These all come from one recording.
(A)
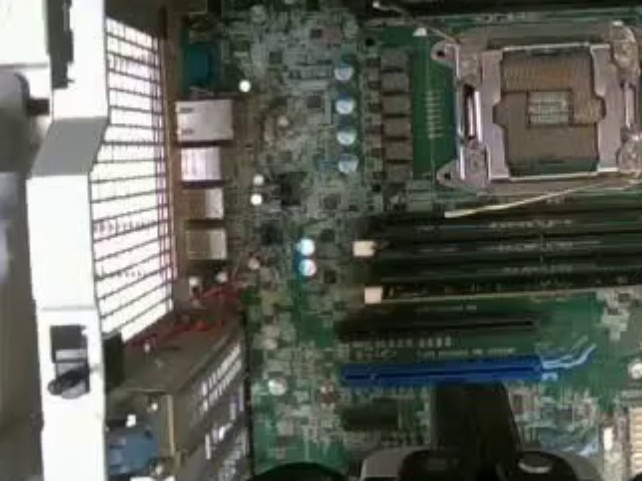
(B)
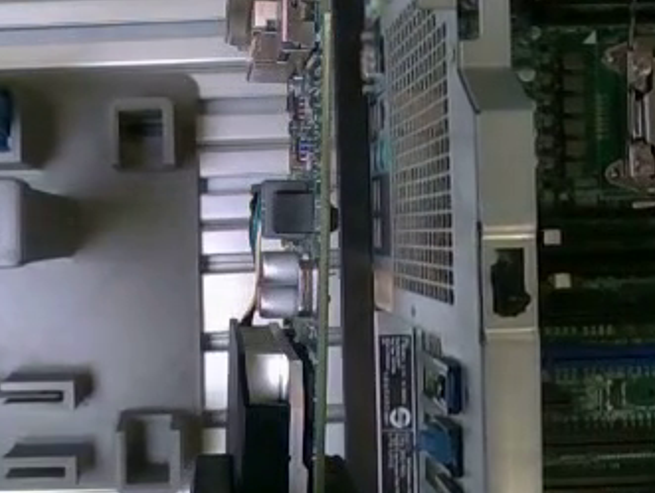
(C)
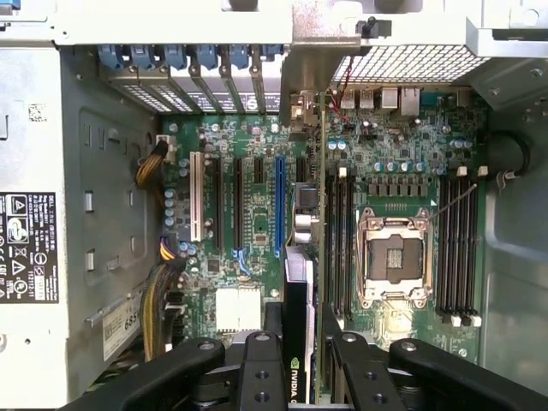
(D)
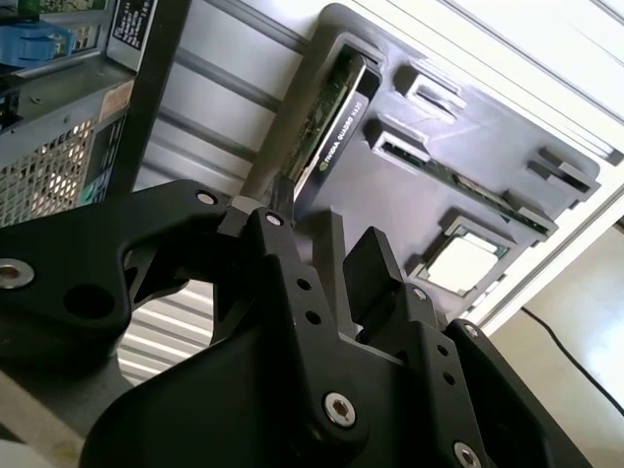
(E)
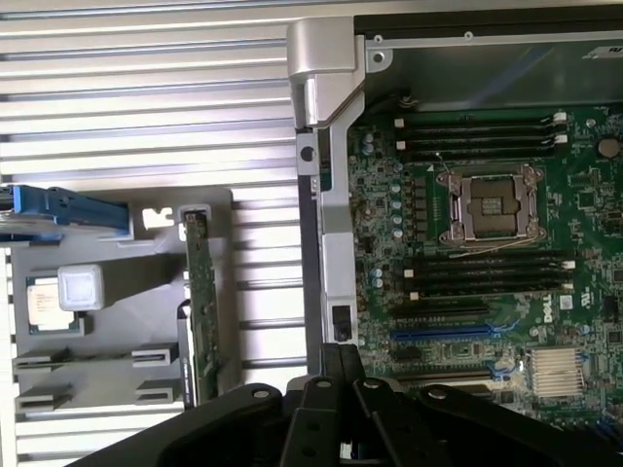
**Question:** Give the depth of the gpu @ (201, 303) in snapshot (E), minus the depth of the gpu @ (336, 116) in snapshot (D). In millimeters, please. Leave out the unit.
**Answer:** 140

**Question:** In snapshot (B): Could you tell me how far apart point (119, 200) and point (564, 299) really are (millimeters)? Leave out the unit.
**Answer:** 221

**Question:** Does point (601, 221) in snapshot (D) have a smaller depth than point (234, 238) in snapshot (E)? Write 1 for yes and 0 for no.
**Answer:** 1

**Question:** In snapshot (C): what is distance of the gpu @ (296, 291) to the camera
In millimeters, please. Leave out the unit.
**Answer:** 132

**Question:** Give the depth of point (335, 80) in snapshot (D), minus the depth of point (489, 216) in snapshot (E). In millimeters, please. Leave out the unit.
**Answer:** -164

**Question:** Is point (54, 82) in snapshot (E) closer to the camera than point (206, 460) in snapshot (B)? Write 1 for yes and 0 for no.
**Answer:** 0

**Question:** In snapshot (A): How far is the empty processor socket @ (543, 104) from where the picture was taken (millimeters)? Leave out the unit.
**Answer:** 342

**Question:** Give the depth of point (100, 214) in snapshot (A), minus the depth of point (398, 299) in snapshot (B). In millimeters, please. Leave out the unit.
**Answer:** -72

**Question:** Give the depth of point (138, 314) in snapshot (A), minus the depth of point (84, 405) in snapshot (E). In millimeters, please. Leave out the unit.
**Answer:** -79

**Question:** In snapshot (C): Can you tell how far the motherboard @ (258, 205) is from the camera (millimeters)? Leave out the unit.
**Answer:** 335

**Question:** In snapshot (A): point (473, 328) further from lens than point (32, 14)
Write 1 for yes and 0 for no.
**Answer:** 1

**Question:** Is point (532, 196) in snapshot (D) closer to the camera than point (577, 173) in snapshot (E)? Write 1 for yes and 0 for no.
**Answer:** 1

